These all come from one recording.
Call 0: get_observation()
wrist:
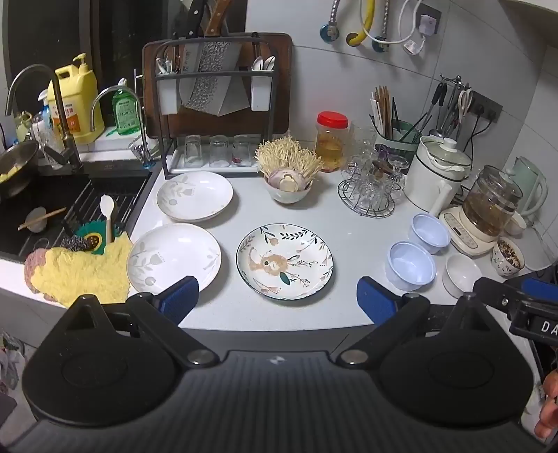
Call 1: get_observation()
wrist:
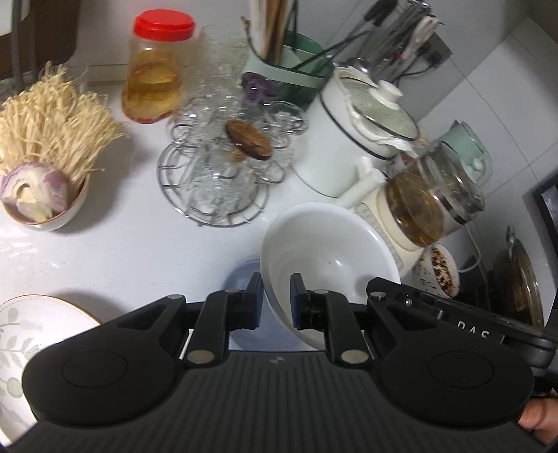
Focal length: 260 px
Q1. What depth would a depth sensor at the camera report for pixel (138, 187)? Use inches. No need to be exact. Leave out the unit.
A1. 12

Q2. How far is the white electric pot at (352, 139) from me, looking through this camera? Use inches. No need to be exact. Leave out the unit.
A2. 14

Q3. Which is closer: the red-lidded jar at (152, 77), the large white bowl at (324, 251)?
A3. large white bowl

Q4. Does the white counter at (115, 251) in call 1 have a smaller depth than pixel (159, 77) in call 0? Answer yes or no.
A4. yes

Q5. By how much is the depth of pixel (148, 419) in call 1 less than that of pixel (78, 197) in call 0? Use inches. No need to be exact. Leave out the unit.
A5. 22

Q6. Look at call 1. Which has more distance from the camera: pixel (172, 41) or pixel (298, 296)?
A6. pixel (172, 41)

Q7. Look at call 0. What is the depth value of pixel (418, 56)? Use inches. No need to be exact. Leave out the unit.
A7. 24

